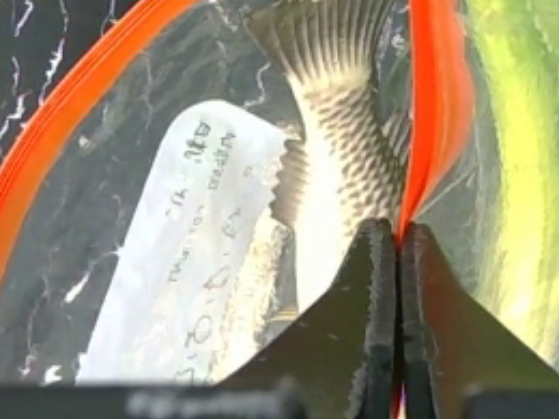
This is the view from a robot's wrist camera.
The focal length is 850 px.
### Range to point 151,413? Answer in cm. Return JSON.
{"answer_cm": 3.6}

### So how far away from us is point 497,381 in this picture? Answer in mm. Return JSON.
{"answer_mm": 80}

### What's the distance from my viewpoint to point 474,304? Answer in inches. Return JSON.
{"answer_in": 4.1}

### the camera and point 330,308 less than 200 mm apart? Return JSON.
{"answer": true}

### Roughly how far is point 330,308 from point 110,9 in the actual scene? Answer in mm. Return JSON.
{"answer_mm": 352}

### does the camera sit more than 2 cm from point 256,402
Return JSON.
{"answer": true}

